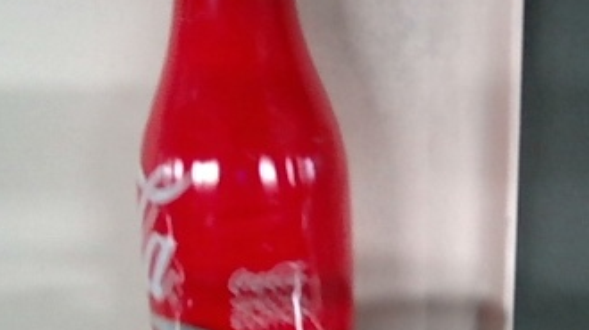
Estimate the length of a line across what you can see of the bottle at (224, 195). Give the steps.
Actual span: about 4.4 cm
Edges: (141, 200), (346, 189)
Apparent span = sqrt((346 - 141)^2 + (200 - 189)^2) = 205 px
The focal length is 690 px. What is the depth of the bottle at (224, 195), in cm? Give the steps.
Depth = focal length * actual span / apparent span = 690 * 4.4 / 205 = 14.8 cm
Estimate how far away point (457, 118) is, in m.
0.202
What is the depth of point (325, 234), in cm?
14.8
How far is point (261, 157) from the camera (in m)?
0.140
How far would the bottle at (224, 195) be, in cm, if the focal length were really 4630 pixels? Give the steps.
Depth = focal length * actual span / apparent span = 4630 * 4.4 / 205 = 99.4 cm
